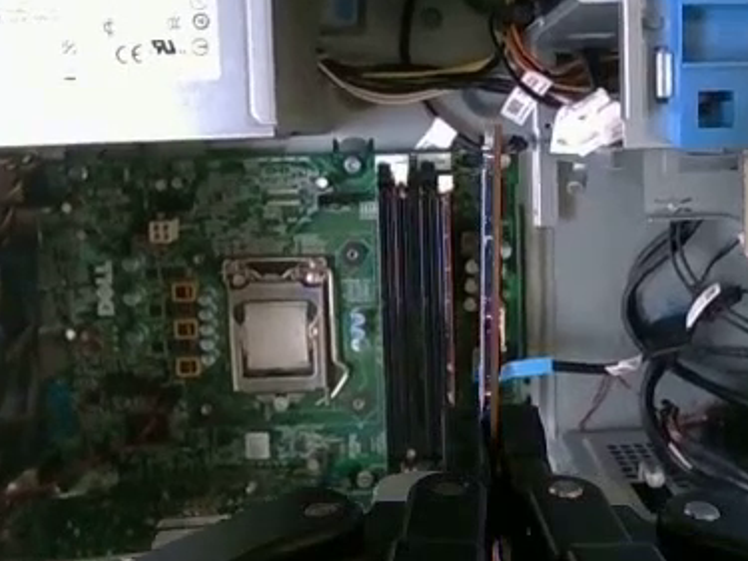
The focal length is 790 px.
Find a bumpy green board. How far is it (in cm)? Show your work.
Location: (154, 438)
Endpoints: (163, 159), (177, 526)
Apparent size = √((177 - 163)² + (526 - 159)²) = 367 px
Actual size ≈ 16.8 cm
Distance = focal length · actual size / apparent size = 790 · 16.8 / 367 = 36.2 cm
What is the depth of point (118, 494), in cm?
37.4
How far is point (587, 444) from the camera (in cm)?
39.7
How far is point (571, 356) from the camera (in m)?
0.411
